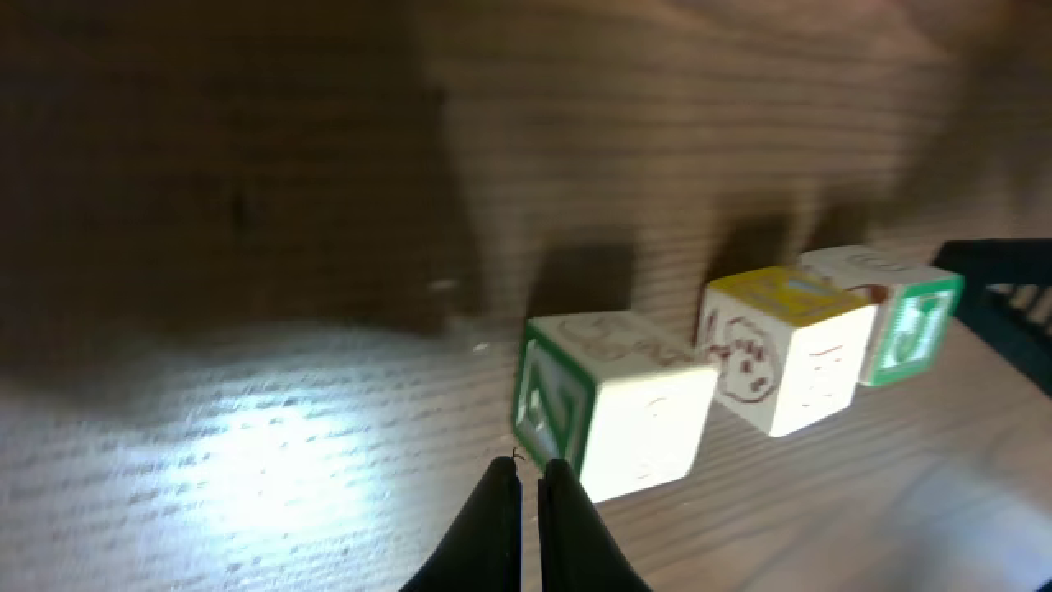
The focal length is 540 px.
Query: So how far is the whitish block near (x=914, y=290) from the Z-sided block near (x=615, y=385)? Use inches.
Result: Estimated: 3.8 inches.
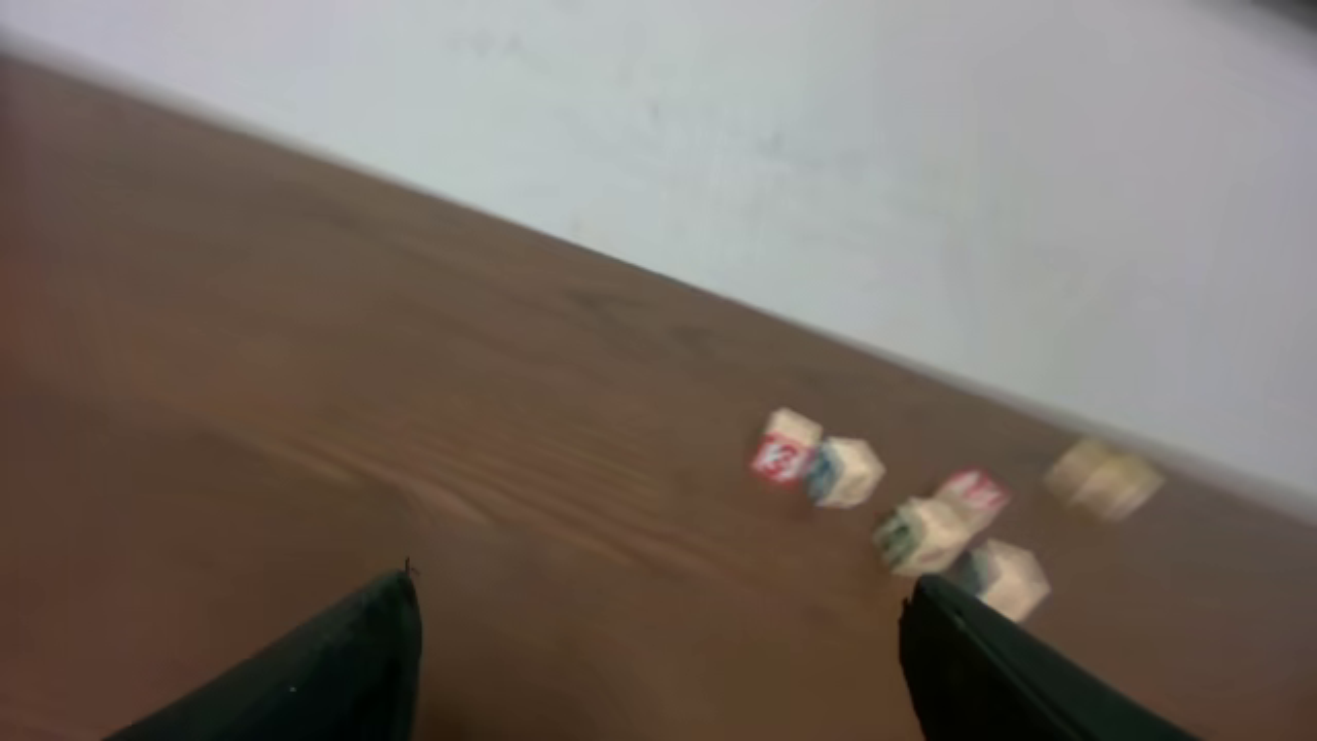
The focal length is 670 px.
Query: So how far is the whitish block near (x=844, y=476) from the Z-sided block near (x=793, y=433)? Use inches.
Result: Estimated: 1.6 inches.
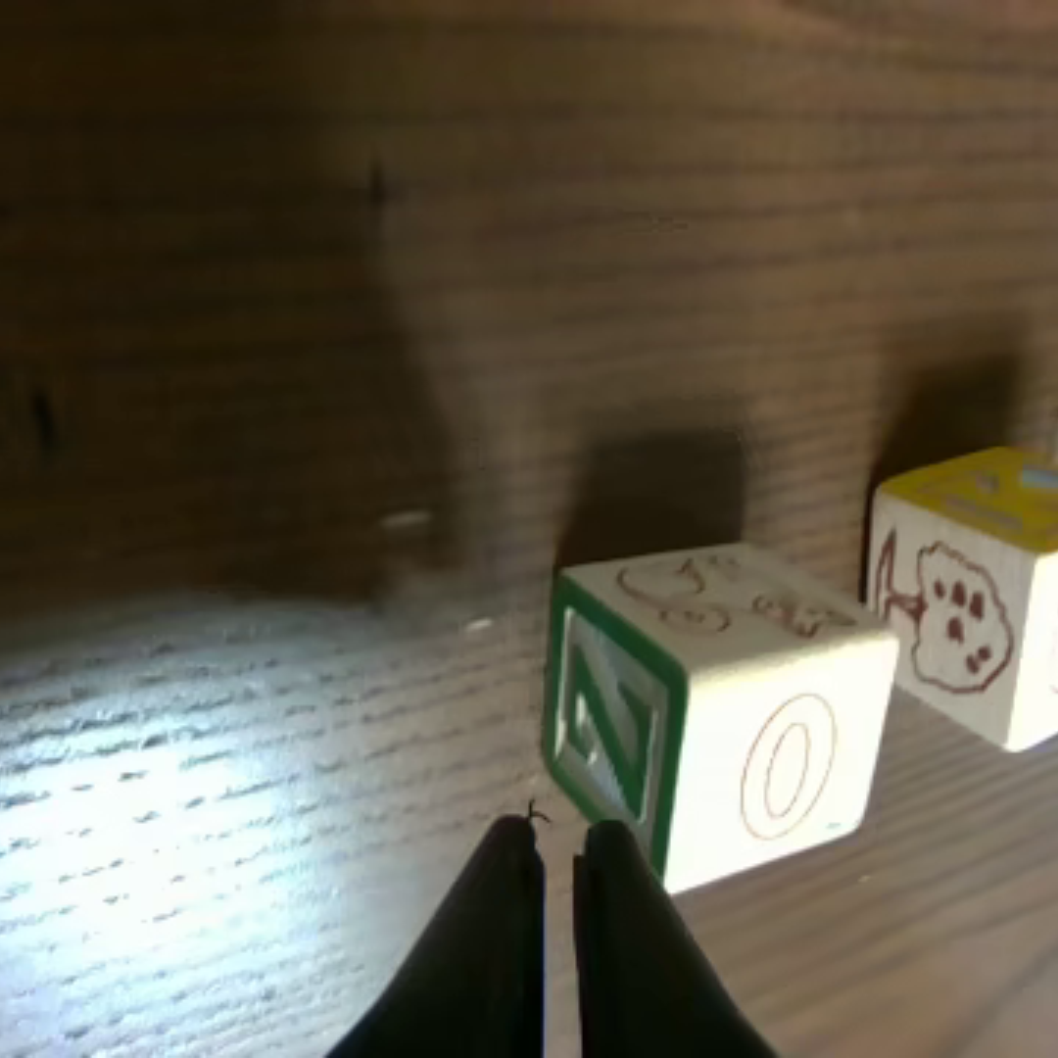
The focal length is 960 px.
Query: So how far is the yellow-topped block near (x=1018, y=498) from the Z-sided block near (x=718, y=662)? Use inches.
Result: Estimated: 2.4 inches.
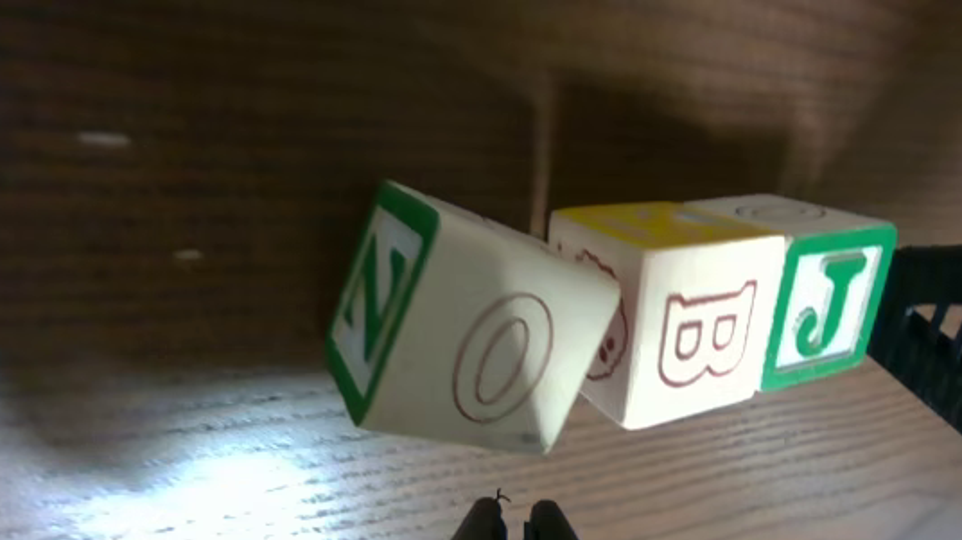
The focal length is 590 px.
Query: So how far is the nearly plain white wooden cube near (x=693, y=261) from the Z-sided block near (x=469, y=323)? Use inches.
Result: Estimated: 1.4 inches.
